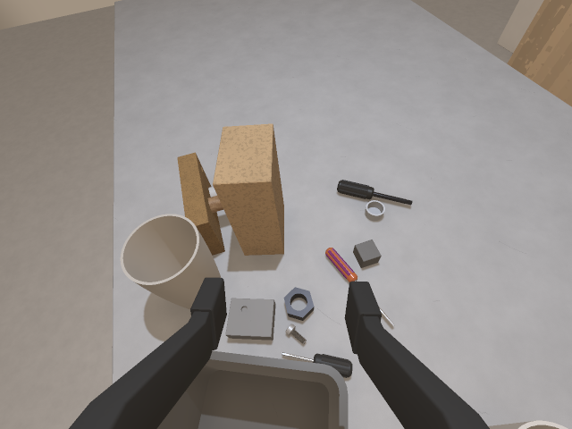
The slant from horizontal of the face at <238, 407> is 0°.
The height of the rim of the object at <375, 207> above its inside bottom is 0.6 in.
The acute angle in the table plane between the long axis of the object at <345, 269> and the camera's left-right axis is 56°.
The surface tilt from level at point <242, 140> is 0°.
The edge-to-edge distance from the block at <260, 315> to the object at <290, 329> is 0.7 in.
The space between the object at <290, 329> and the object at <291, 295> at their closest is 0.4 in.
